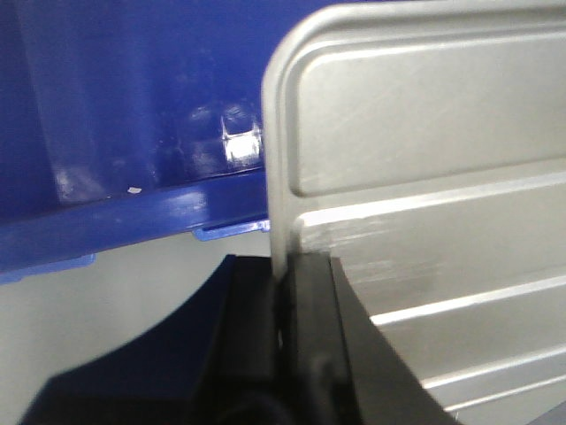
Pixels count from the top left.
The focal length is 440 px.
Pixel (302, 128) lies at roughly 11.1 cm from the camera.
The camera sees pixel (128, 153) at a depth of 30.4 cm.
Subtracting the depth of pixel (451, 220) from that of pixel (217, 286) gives -3.8 cm.
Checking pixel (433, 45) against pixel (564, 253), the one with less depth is pixel (433, 45).
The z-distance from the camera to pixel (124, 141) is 31.2 cm.
